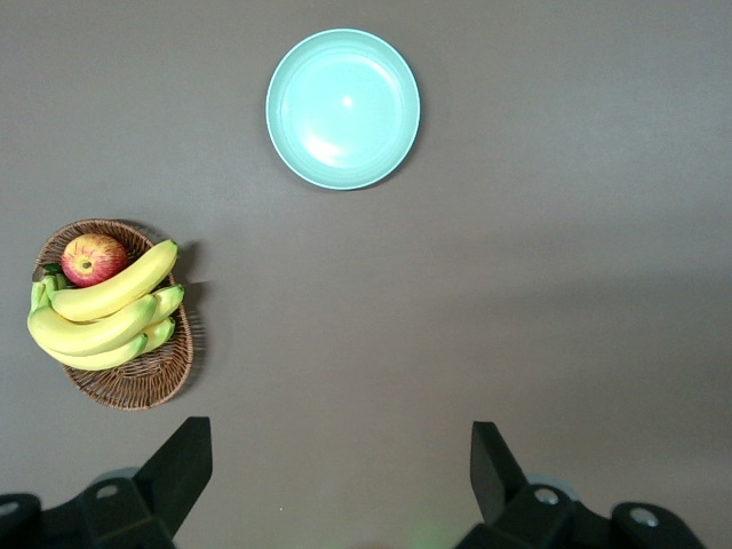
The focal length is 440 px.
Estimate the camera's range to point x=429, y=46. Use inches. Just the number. 22.5
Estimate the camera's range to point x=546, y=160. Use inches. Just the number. 23.2
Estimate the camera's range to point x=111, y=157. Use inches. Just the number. 24.1
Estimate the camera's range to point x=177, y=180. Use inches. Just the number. 24.2
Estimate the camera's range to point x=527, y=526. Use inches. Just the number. 3.7
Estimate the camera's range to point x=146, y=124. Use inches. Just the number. 23.7
